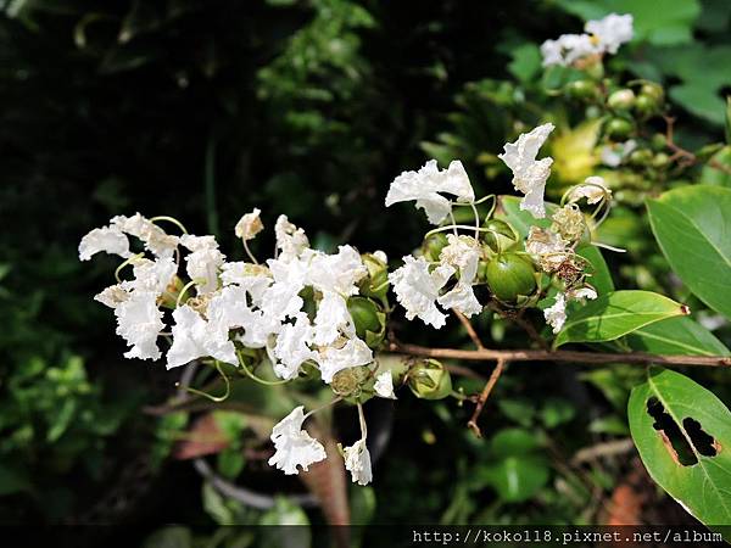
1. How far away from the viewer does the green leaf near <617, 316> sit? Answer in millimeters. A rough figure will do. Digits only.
241
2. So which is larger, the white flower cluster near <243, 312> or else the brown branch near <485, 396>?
white flower cluster
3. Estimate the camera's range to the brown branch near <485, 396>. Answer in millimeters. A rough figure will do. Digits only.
241
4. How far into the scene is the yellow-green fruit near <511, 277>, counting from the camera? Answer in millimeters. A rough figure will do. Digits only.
229
